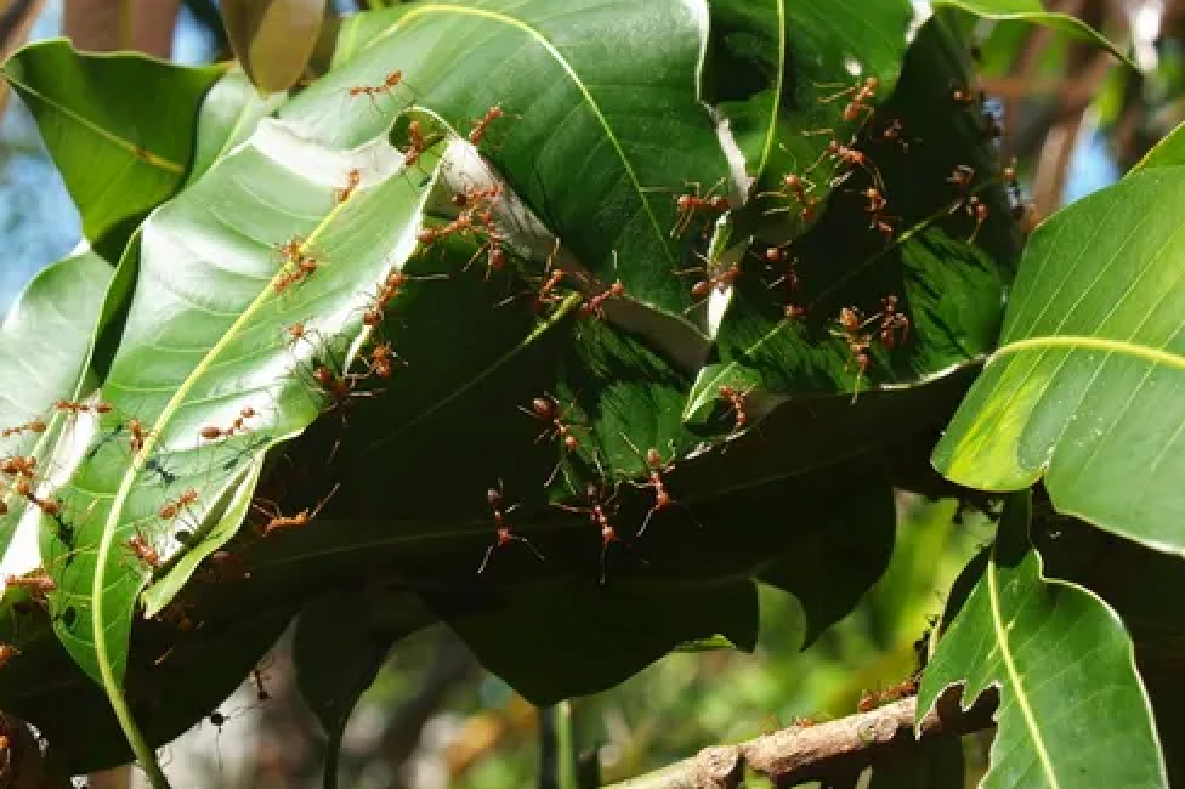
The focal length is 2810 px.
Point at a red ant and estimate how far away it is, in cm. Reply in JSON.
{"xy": [600, 525], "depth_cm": 35.4}
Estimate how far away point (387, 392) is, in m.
0.340
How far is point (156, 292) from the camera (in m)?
0.350
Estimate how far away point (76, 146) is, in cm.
39.0
